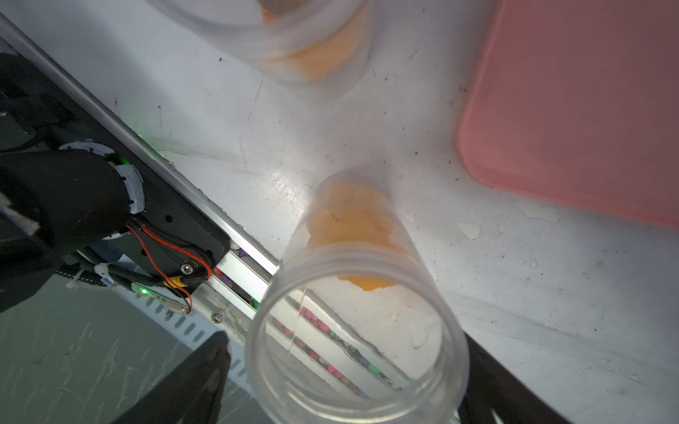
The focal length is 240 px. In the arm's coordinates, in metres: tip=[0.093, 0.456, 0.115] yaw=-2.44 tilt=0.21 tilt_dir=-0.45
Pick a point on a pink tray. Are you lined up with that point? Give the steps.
Pink tray: at (569, 128)
Spot straight below the gripper: (347, 239)
Error right in the picture ≈ 0.142 m
Error up in the picture ≈ 0.080 m
Picture right, in the arm's axes = (cos(yaw), sin(yaw)) = (cos(-2.44), sin(-2.44)) = (-0.764, -0.645)
Picture up, in the arm's axes = (-sin(yaw), cos(yaw)) = (0.645, -0.764)
Move = error right × picture right + error up × picture up = 0.142 × (-0.764, -0.645) + 0.080 × (0.645, -0.764) = (-0.057, -0.153) m
Goal = tip + move = (0.093, 0.456) + (-0.057, -0.153) = (0.036, 0.303) m
Distance to move = √((-0.057)² + (-0.153)²) = 0.163 m
Lined up (within 0.02 m)? 0.163 ≥ 0.02, so no
